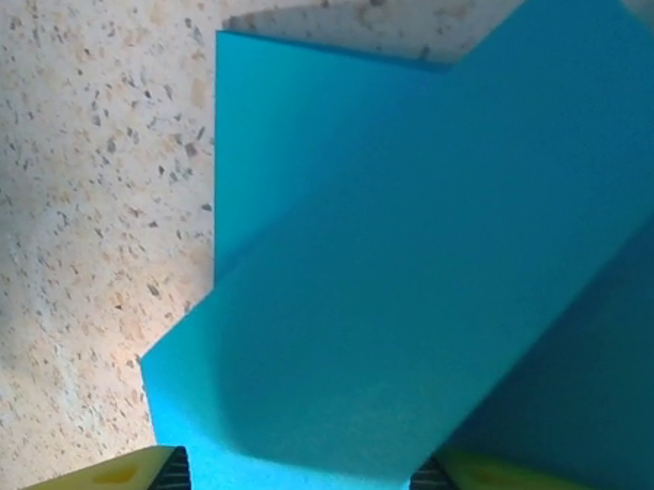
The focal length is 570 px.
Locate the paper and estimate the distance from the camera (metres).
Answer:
(437,242), 0.070 metres

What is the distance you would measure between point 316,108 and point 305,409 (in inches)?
1.78

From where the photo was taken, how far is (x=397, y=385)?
7.6 cm

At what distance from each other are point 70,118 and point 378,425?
0.11m

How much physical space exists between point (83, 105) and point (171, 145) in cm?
3.3

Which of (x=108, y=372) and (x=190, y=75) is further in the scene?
(x=108, y=372)

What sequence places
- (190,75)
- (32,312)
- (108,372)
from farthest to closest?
(32,312) → (108,372) → (190,75)

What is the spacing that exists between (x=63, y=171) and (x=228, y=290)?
84mm

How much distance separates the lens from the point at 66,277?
0.539 feet

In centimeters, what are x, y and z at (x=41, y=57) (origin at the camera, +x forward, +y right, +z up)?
(13.8, -7.0, 4.6)

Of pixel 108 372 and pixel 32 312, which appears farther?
pixel 32 312

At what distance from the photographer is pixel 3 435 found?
0.26 metres

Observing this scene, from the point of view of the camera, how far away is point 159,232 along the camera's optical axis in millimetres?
127

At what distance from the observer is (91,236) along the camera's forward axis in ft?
0.48

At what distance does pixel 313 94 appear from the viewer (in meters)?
0.09

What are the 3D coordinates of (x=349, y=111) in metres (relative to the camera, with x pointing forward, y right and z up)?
(0.084, 0.003, 0.019)

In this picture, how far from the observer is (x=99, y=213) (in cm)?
14.1

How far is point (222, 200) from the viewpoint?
10.7cm
